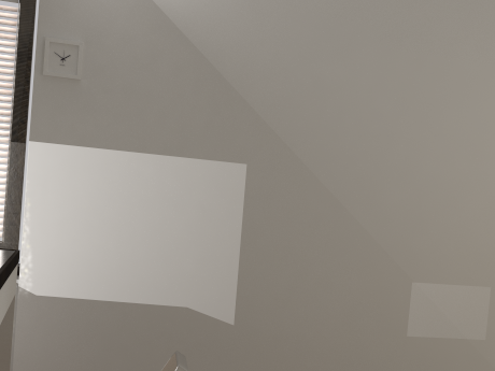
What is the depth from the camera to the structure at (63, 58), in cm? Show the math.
Opposite edges: (63, 41), (63, 77)
Actual size parallel to the image plane ≈ 17.9 cm
Size in pixels = 77 - 41 = 36 px
Focal length ≈ 950 px
Depth = focal length * actual size / size in pixels = 950 * 17.9 / 36 = 472.4 cm
